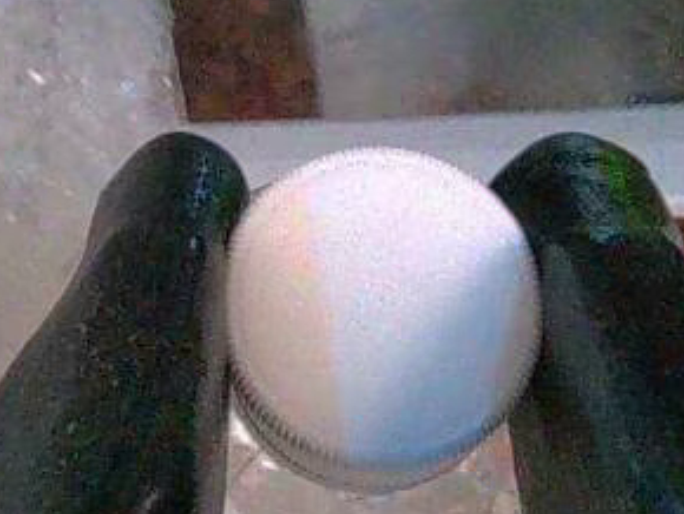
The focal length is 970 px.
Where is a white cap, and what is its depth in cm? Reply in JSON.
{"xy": [378, 286], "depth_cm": 8.2}
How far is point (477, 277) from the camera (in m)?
0.082
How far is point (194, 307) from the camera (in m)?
0.074
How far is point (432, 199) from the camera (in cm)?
8.5
